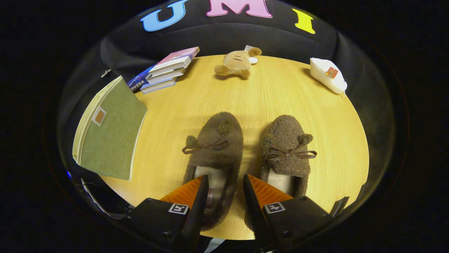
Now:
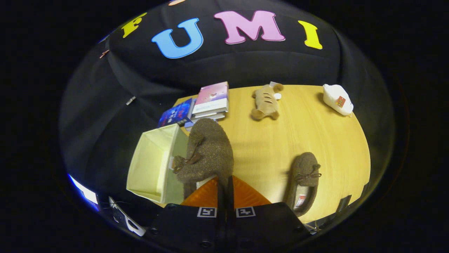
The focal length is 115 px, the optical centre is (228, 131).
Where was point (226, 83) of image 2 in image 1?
[196, 47]
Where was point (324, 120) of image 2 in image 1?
[312, 92]
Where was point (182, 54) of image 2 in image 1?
[161, 27]
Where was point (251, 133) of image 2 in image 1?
[210, 92]
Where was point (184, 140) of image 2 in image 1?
[126, 96]
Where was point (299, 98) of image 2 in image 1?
[280, 67]
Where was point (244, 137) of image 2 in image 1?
[199, 96]
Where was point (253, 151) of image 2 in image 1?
[206, 112]
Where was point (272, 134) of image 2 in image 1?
[237, 93]
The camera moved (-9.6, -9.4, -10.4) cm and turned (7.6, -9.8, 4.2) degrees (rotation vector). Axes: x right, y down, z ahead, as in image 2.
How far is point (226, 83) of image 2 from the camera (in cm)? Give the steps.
Same point in image 1: (196, 47)
Lens distortion: too large to triangulate
Depth: about 59.1 cm
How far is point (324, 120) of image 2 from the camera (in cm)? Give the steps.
Same point in image 1: (312, 92)
Lens distortion: too large to triangulate
Depth: about 37.3 cm
